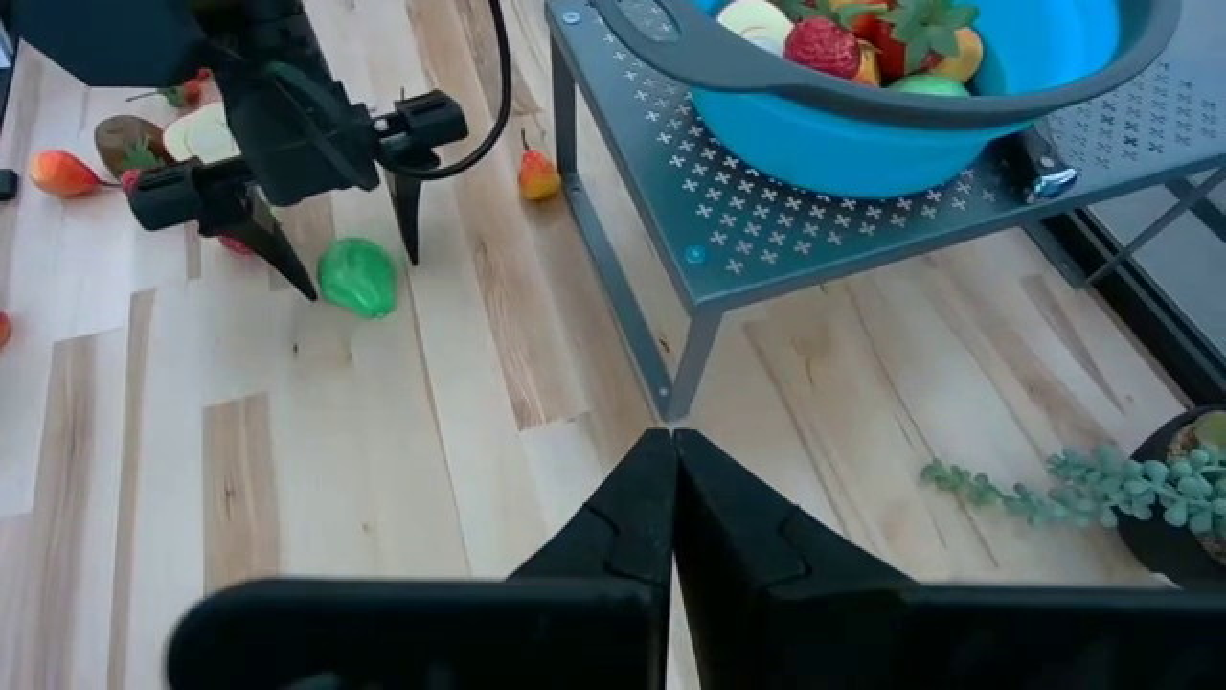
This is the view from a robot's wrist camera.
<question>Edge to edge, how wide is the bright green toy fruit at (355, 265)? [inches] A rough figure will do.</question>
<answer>About 2 in.</answer>
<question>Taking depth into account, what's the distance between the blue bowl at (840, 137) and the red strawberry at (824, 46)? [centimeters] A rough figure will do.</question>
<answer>About 6 cm.</answer>
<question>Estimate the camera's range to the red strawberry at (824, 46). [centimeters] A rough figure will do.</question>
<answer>It's about 25 cm away.</answer>
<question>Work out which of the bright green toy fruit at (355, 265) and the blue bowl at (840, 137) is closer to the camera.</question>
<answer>the blue bowl</answer>
